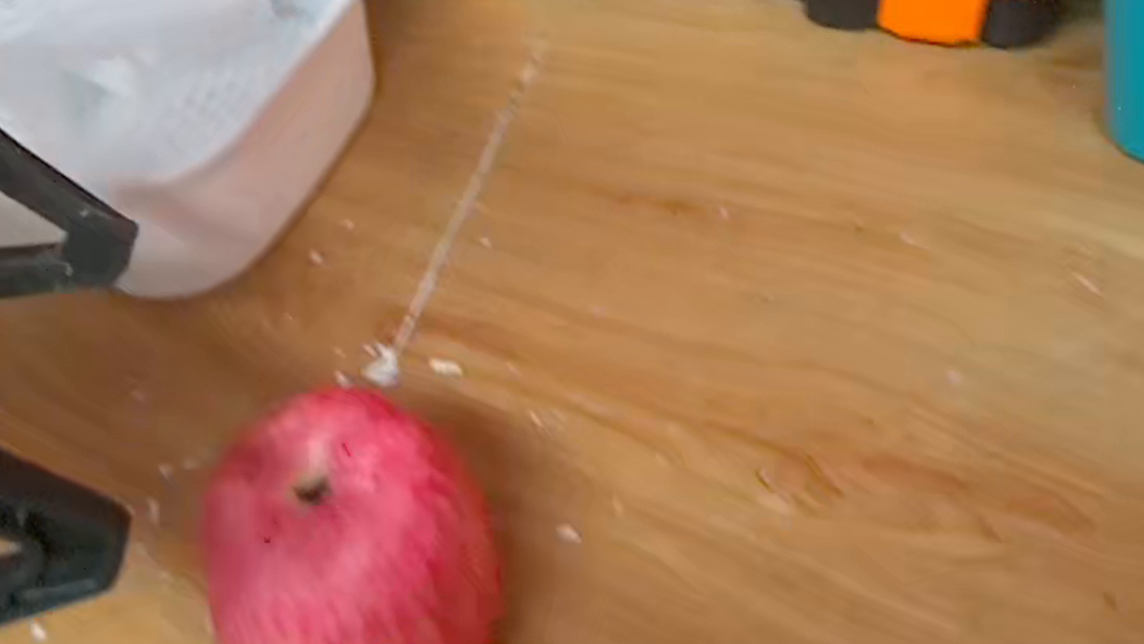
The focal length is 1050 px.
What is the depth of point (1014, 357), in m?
0.305
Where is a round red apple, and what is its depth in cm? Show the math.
Pixel: (348, 539)
Edge pixels: (210, 608), (488, 529)
Apparent span = sqrt((488 - 210)**2 + (608 - 529)**2) = 289 px
Actual span ~ 6.7 cm
Depth = focal length * actual span / apparent span = 1050 * 6.7 / 289 = 24.3 cm
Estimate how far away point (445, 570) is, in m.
0.240
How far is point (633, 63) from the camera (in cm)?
43.2
